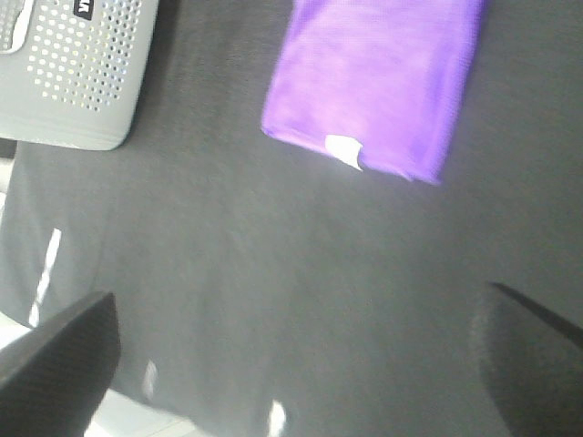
Along the viewing direction, how far away is the towel seen at (x=378, y=82)?
Answer: 16.0 inches
What distance separates the towel seen at (x=378, y=82) from the surface at (x=495, y=121)?
Answer: 4.1 inches
Tell me how far into the scene the surface at (x=336, y=384) sits, measured from the camera.
Answer: 16.0 inches
Compare the depth of the surface at (x=301, y=194) and the surface at (x=495, y=121). Which is farther?
Answer: the surface at (x=301, y=194)
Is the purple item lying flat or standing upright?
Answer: Lying flat
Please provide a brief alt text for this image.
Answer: A purple cloth and a grey perforated object rest on a dark surface, with blurred dark gripper fingers at the lower edges.
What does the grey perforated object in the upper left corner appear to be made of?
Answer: Plastic
